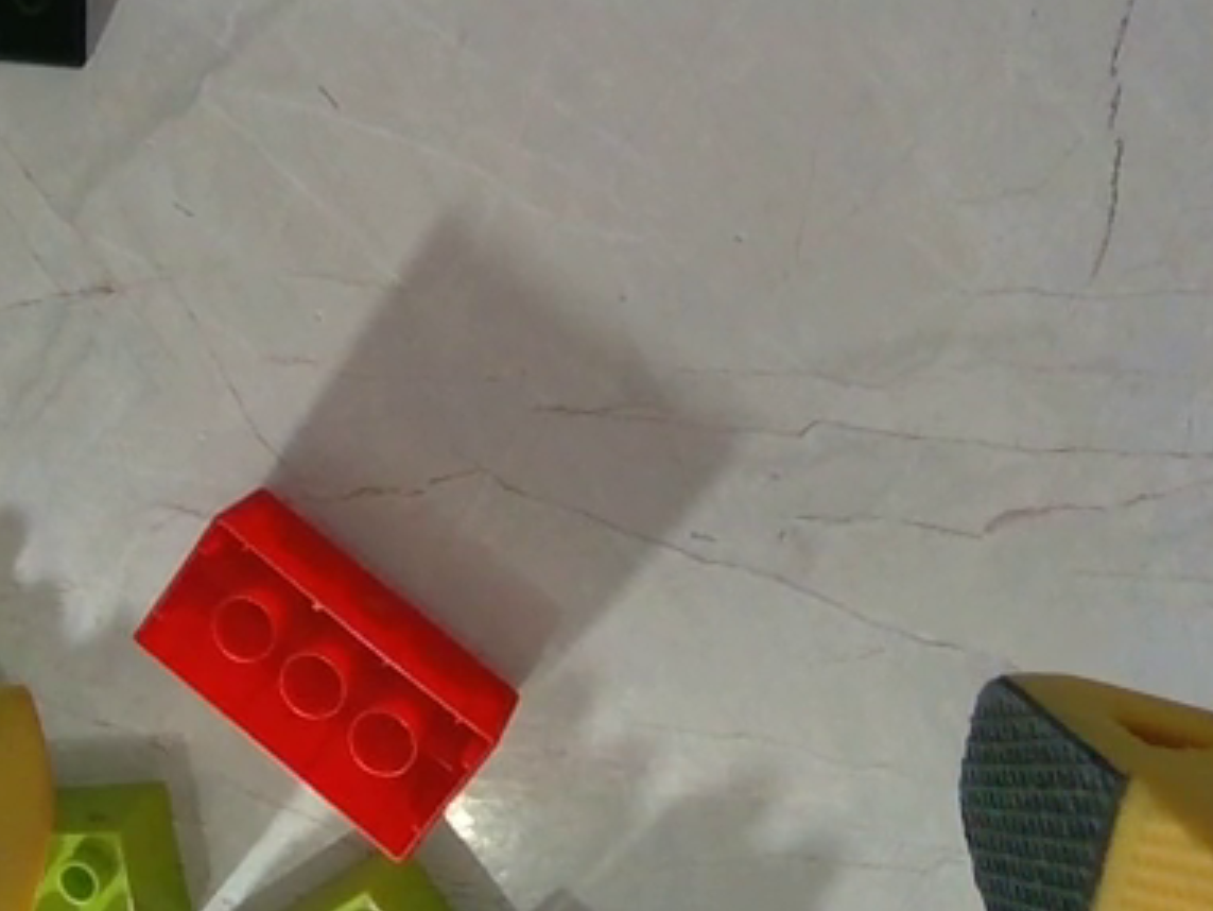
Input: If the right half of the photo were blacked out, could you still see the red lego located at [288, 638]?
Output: yes
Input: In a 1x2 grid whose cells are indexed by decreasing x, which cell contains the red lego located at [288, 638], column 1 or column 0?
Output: column 1
